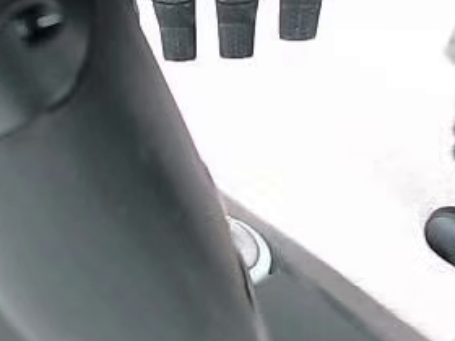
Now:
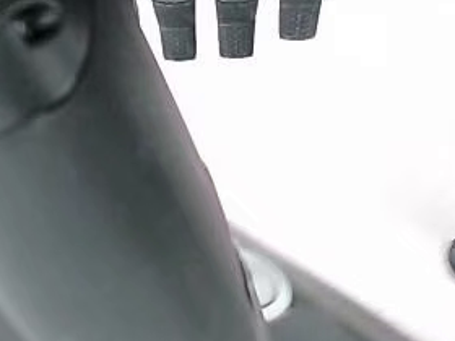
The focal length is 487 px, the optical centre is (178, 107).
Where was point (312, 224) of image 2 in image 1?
[297, 195]
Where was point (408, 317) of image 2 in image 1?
[384, 288]
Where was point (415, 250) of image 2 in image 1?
[394, 225]
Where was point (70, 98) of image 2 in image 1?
on the gripper
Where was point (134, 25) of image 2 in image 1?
on the gripper
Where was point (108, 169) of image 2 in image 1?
on the gripper
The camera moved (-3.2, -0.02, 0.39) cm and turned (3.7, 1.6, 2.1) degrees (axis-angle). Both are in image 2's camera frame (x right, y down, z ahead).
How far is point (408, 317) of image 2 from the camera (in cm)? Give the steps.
Same point in image 1: (384, 288)
Lens distortion: small
Without the rotation = (384, 288) rotated by (-3.7, -1.6, -2.1) degrees = (380, 315)
Parallax in x = 380 - 408 = -28 px
Pixels from centre = 380 - 178 = 202 px
Depth = (focal length * move right - pixels from centre * move ahead) / parallax = (487 * (-3.2) - 202 * 0.39) / (-28) = (-1558.4 - 78.78) / (-28) = -1637.18 / (-28) = 58.5 cm
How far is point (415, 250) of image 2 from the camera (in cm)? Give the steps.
Same point in image 1: (394, 225)
Lens distortion: small
Without the rotation = (394, 225) rotated by (-3.7, -1.6, -2.1) degrees = (386, 249)
Parallax in x = 386 - 415 = -29 px
Pixels from centre = 386 - 178 = 208 px
Depth = (focal length * move right - pixels from centre * move ahead) / parallax = (487 * (-3.2) - 208 * 0.39) / (-29) = (-1558.4 - 81.12) / (-29) = -1639.52 / (-29) = 56.5 cm
